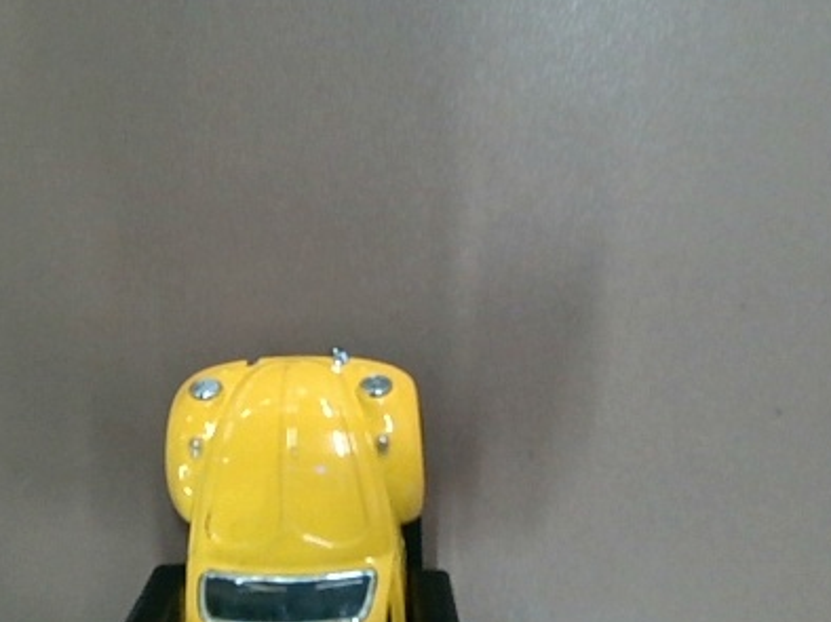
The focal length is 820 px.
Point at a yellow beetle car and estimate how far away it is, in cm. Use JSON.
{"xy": [296, 462], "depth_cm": 13.4}
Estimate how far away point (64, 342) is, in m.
0.169
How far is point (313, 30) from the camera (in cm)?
16.2
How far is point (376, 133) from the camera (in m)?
0.163
